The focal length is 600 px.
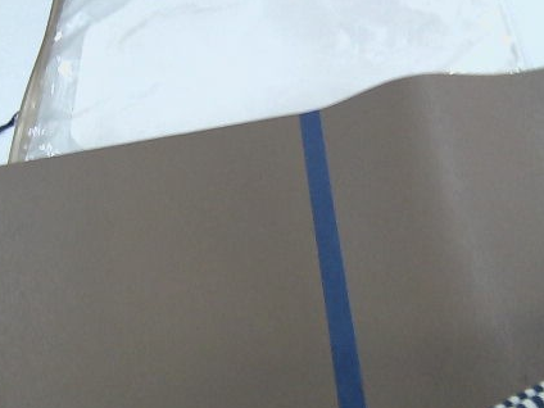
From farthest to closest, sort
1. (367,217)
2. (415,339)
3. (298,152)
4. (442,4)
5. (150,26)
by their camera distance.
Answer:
1. (150,26)
2. (442,4)
3. (298,152)
4. (367,217)
5. (415,339)

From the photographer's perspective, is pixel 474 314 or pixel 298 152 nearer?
pixel 474 314

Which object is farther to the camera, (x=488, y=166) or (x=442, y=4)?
(x=442, y=4)

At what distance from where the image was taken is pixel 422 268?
247 millimetres

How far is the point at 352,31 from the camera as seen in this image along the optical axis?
46.3 cm

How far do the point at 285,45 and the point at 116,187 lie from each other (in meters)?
0.22

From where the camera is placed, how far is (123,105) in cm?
46.2

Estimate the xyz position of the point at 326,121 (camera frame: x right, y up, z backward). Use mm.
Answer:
(27, 40, -293)

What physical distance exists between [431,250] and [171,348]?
0.12m

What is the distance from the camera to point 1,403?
0.25 metres

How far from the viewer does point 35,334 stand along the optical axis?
0.27 m

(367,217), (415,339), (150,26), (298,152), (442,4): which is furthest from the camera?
(150,26)

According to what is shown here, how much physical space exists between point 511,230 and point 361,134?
0.261 ft

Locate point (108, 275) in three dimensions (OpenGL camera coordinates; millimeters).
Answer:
(-76, -33, -273)

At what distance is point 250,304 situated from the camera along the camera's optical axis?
25.4cm

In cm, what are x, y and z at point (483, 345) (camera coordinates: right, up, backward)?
(8.0, -5.4, -22.9)

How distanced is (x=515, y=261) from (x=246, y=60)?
11.18 inches

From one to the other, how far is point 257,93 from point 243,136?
0.16 m

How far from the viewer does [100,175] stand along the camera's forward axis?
303 mm

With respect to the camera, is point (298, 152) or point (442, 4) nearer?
point (298, 152)

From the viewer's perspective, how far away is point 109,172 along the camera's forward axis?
0.30m

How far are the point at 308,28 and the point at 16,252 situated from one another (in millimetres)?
288

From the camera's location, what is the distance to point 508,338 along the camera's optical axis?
229 millimetres
